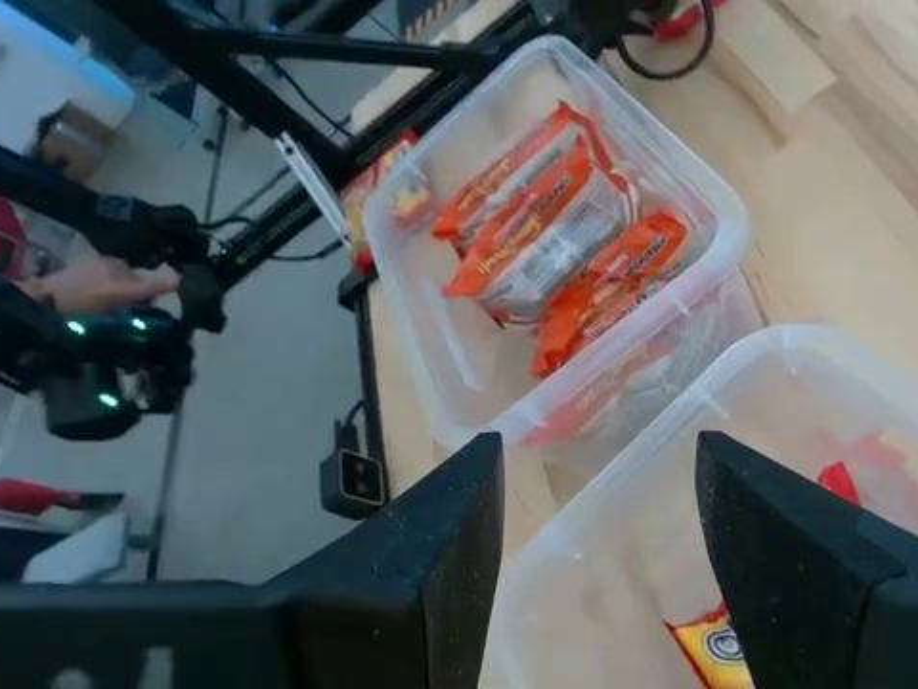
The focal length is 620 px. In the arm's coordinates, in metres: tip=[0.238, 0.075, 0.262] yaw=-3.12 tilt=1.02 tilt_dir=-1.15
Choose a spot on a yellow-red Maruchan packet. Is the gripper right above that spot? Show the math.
Yellow-red Maruchan packet: at (708, 640)
Spot straight below the gripper: (865, 626)
Error right in the image ≈ -0.074 m
Error up in the image ≈ -0.003 m
Image right, in the arm's axes = (cos(yaw), sin(yaw)) = (cos(-3.12), sin(-3.12)) = (-1.000, -0.022)
Image up, in the arm's axes = (-sin(yaw), cos(yaw)) = (0.022, -1.000)
Move = error right × image right + error up × image up = -0.074 × (-1.000, -0.022) + (-0.003) × (0.022, -1.000) = (0.074, 0.005) m
Goal = tip + move = (0.238, 0.075) + (0.074, 0.005) = (0.312, 0.080) m
Length of the move = √(0.074² + 0.005²) = 0.074 m
Lined up (within 0.02 m)? 0.074 ≥ 0.02, so no
